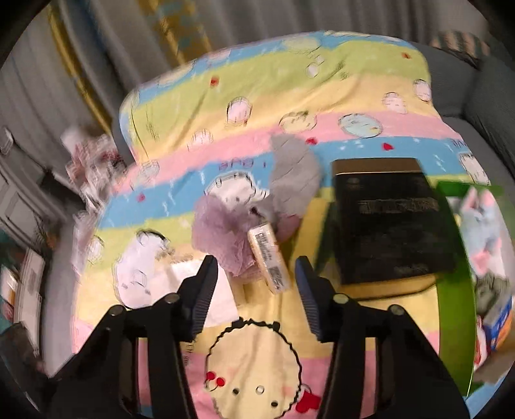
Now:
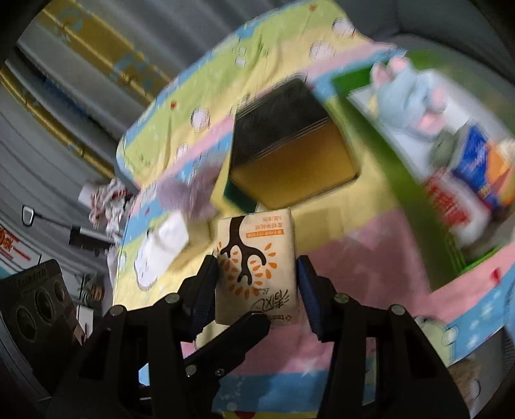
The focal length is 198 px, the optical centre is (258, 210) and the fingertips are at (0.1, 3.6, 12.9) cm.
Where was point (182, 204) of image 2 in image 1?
[226, 247]
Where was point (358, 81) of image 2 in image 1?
[454, 191]
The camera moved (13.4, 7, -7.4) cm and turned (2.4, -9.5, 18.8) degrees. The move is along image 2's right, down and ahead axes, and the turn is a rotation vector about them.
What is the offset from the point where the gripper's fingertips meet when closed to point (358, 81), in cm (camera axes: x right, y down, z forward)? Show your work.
Match in image 1: (454, 191)
Lens distortion: too large to triangulate
Depth ≈ 20.7 cm
Right of the camera ≈ 14.0 cm
Down from the camera ≈ -18.1 cm
Offset = (right, down, depth) − fingertips = (14.0, -18.1, 20.7) − (0.1, 3.6, 12.9) = (13.9, -21.7, 7.8) cm
Would closing now pinch that exact spot? no
